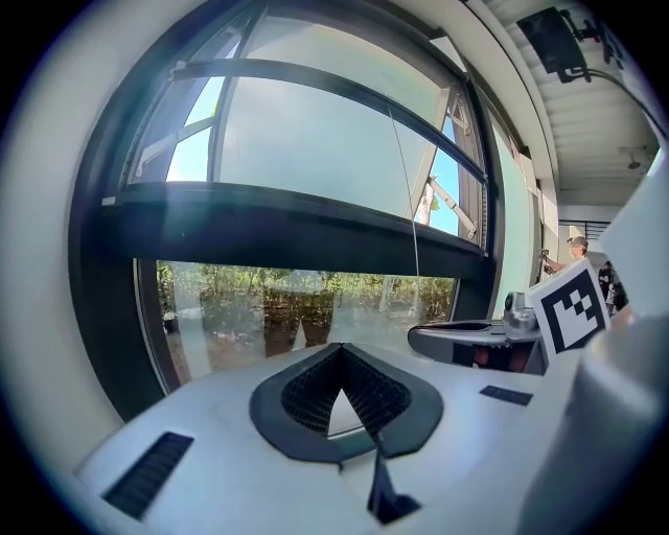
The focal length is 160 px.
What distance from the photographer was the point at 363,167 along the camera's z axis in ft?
1.705

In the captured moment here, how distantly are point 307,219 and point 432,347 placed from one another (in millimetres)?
197

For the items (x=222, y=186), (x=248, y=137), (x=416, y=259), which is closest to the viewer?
(x=222, y=186)

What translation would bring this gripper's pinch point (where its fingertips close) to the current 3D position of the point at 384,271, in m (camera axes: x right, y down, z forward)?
(0.069, -0.047, 0.143)

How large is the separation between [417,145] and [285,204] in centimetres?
68.1

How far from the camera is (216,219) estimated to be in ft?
0.500

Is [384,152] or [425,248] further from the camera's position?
[384,152]

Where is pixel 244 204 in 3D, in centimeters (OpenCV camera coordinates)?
(-10.6, -7.1, 15.7)

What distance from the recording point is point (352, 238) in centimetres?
21.7

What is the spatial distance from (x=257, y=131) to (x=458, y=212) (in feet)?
2.329

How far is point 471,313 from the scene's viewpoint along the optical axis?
1.392 feet

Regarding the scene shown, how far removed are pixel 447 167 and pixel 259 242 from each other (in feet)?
2.340

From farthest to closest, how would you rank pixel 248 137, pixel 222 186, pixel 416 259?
pixel 248 137, pixel 416 259, pixel 222 186

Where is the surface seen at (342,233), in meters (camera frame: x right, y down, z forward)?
(0.007, -0.045, 0.210)

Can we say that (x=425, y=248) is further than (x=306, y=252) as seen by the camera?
Yes

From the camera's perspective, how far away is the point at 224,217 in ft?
0.508

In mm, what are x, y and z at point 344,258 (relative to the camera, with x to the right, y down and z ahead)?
(10, -12, 222)

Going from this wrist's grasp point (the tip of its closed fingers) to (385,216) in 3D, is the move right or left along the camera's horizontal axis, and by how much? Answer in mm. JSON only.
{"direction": "right", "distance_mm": 64}

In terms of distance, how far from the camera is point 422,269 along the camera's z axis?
28.5cm

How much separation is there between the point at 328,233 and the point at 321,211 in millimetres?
31

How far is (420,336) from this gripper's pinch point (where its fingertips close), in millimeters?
88

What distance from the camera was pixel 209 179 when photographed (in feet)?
1.192

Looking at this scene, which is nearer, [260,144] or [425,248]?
[425,248]

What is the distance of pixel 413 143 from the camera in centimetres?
51.1

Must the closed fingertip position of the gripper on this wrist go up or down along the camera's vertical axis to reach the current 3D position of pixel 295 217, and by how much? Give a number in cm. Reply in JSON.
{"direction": "up", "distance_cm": 11.3}

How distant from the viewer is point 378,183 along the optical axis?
0.566 metres

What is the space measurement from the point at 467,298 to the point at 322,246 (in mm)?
537
